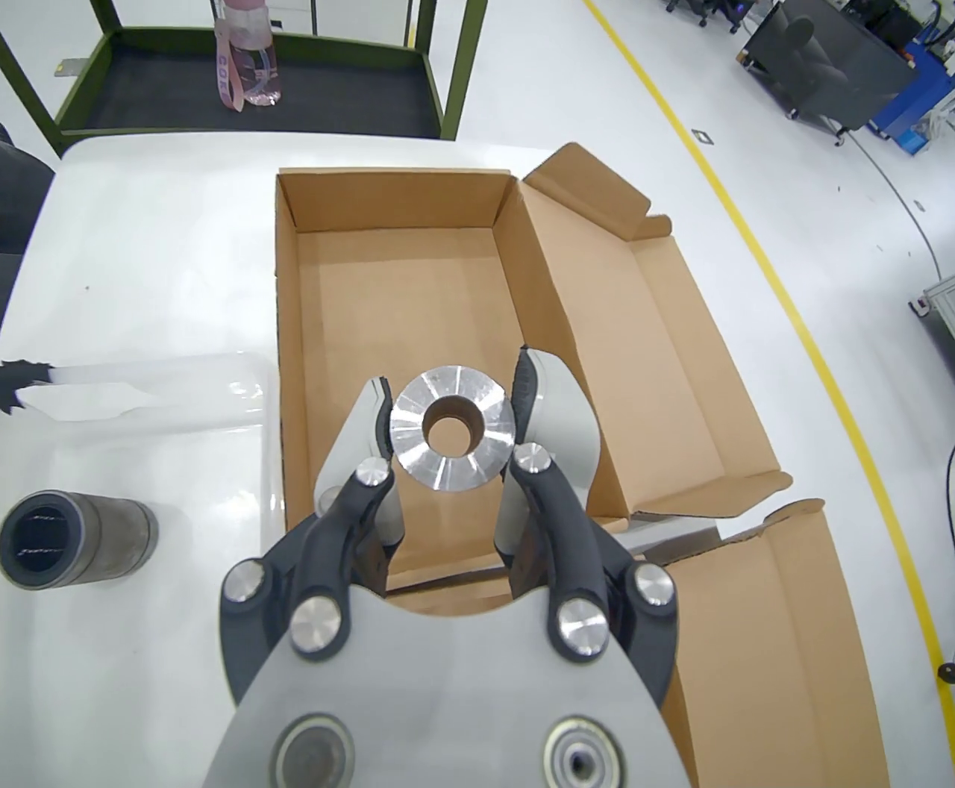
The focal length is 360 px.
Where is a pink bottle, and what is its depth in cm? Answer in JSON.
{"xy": [250, 31], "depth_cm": 56.3}
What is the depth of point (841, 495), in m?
1.12
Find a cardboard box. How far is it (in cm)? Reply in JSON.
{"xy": [403, 271], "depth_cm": 34.8}
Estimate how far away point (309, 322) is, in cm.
31.1
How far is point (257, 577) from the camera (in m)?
0.07
